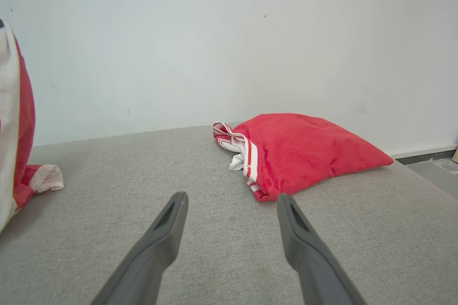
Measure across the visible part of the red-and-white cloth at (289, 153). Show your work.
True size: about 19.1 cm
Edge pixels: (230, 163), (367, 141)
Apparent size = sqrt((367 - 230)^2 + (163 - 141)^2) = 139 px
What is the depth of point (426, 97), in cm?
79.4
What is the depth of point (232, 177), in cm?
28.2
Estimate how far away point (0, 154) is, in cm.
19.2
